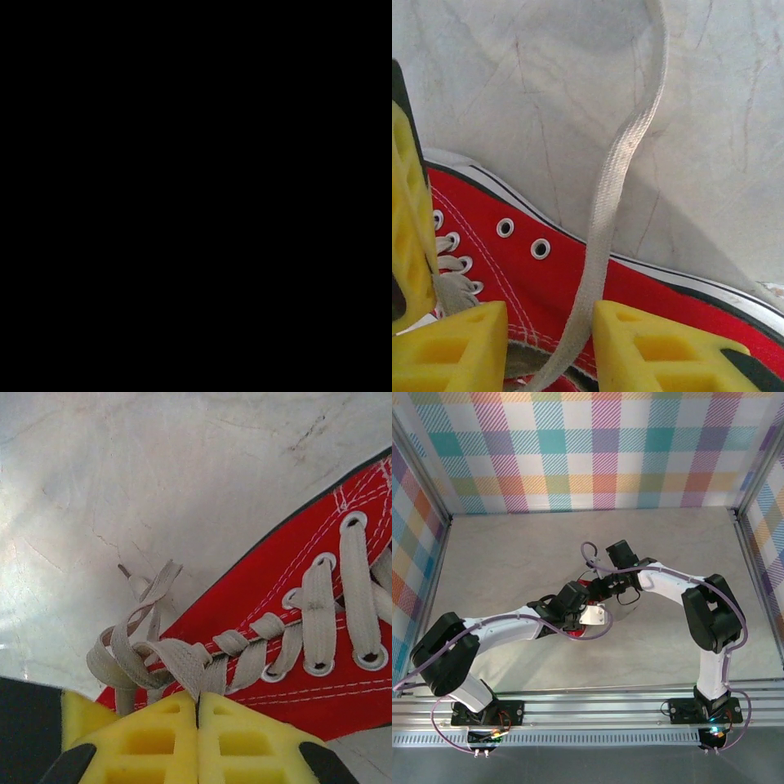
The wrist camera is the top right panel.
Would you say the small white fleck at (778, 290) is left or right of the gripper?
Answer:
Right
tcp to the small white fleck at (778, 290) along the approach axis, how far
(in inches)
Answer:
About 0.8 inches
